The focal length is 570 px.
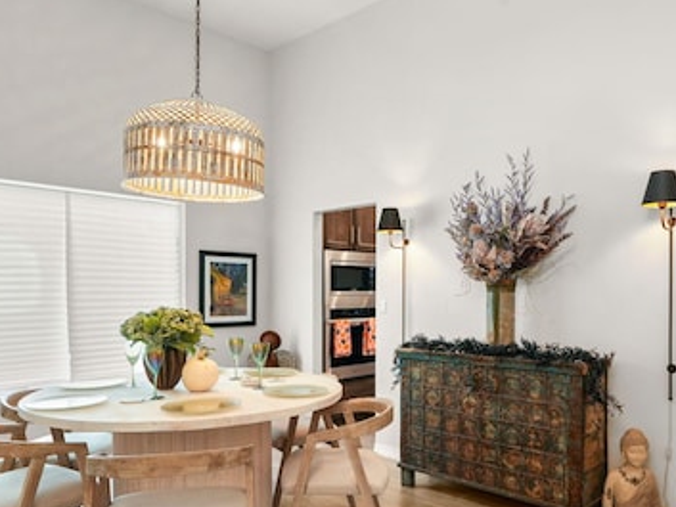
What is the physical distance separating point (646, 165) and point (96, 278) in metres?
3.90

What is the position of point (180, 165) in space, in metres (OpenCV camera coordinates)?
(-0.70, -0.39, 2.63)

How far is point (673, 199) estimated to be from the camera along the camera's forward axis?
276cm

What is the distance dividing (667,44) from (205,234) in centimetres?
371

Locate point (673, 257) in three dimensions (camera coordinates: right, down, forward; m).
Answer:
(1.80, 0.02, 2.93)

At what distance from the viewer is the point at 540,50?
11.8ft

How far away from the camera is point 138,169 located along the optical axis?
2.67 m

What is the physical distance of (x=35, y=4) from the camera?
4259 millimetres

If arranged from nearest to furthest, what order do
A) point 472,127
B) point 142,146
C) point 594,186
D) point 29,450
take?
point 29,450 → point 142,146 → point 594,186 → point 472,127

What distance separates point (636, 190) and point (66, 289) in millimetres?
3927

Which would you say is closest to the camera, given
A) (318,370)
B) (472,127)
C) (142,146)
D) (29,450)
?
(29,450)

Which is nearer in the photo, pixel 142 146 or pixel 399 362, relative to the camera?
pixel 142 146

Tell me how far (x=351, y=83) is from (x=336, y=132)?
426mm

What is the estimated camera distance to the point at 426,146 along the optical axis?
13.9 feet

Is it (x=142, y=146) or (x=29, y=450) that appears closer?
(x=29, y=450)

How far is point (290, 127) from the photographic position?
543 cm

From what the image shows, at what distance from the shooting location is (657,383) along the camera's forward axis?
295 centimetres

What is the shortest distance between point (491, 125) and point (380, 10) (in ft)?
5.06

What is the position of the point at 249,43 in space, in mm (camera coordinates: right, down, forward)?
(-809, -1960, 5531)

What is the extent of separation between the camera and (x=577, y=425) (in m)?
2.80

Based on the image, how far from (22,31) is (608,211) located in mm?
4072

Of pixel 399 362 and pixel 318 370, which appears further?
pixel 318 370

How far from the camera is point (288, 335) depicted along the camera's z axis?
208 inches
